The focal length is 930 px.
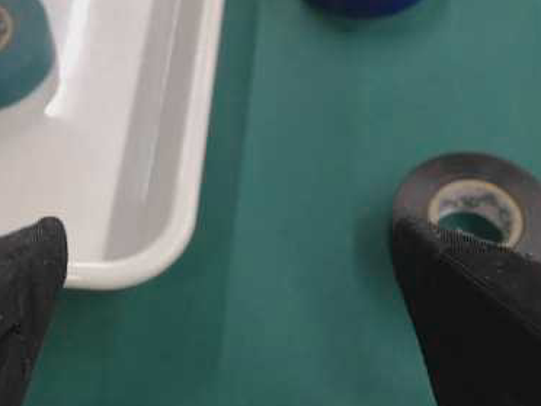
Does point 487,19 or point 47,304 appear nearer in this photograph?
point 47,304

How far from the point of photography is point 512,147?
42.0cm

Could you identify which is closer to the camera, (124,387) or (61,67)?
(124,387)

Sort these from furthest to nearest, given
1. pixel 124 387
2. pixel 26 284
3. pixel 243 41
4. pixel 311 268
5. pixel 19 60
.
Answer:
pixel 243 41, pixel 19 60, pixel 311 268, pixel 124 387, pixel 26 284

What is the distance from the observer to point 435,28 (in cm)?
46.2

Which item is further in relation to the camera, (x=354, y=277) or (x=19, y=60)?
(x=19, y=60)

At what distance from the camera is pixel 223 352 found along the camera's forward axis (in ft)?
1.189

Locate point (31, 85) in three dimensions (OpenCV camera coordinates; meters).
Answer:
(-0.112, -0.055, 0.430)

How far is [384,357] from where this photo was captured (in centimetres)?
36.2

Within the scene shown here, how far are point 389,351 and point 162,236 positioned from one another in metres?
0.099

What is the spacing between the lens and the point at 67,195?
1.324 ft

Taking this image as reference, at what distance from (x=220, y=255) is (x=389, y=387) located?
0.088m

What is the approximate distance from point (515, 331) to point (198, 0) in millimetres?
345

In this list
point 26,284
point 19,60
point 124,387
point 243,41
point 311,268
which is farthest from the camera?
point 243,41

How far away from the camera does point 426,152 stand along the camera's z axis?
419 mm

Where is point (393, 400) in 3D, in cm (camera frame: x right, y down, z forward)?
(4.6, 7.5, 35.2)

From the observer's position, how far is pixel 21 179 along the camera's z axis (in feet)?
1.336

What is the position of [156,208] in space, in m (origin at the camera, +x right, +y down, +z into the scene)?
(-0.048, 0.002, 0.387)

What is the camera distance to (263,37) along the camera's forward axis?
18.01 inches

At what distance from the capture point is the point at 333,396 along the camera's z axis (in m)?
0.353

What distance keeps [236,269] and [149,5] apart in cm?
16.2

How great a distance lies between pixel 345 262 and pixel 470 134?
9.0 centimetres
